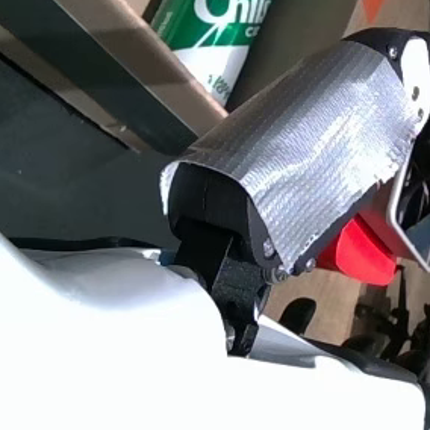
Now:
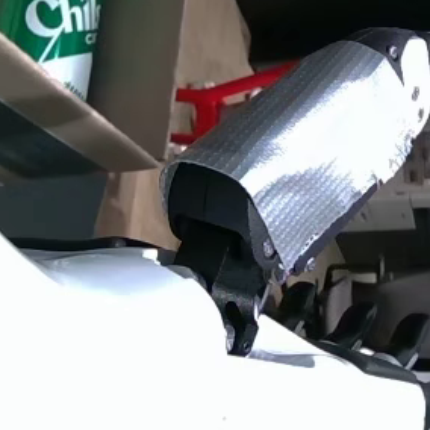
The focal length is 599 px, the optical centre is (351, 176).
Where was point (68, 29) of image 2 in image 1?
[232, 19]
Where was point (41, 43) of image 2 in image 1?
[203, 28]
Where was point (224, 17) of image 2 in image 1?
[415, 18]
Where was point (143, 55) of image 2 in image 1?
[299, 57]
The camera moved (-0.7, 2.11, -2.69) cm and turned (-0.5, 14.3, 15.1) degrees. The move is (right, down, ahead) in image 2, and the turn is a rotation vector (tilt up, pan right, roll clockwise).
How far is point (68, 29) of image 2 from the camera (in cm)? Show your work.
Same point in image 1: (232, 19)
Lens distortion: small
With the camera's turn undone = (232, 19) rotated by (0.5, -14.3, -15.1) degrees = (23, 59)
Shift in x = 23 - 68 = -45 px
Pixels from centre = 23 - 351 = -328 px
Depth = (focal length * move right - pixels from centre * move ahead) / shift = (599 * (-0.7) - (-328) * (-2.69)) / (-45) = (-419.3 - 882.32) / (-45) = -1301.62 / (-45) = 28.9 cm
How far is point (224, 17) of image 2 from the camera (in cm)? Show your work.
Same point in image 1: (415, 18)
Lens distortion: small
With the camera's turn undone = (415, 18) rotated by (0.5, -14.3, -15.1) degrees = (221, 19)
Shift in x = 221 - 224 = -3 px, too small to triangulate
Depth by eye ≈ 274.6 cm
